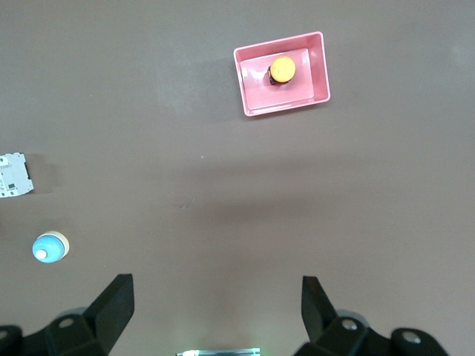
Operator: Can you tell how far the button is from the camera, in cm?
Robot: 45.0
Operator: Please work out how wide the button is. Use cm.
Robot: 4.0
